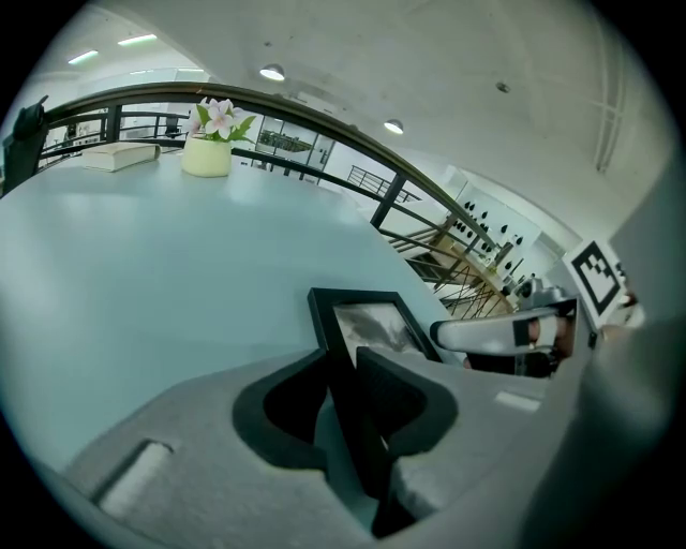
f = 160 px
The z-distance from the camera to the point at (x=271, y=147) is 4893 mm.
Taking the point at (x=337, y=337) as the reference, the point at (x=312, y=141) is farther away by 5054 mm.
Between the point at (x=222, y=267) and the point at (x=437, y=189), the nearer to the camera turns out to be the point at (x=222, y=267).
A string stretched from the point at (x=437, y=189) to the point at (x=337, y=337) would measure 1131 mm.
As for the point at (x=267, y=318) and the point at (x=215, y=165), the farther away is the point at (x=215, y=165).
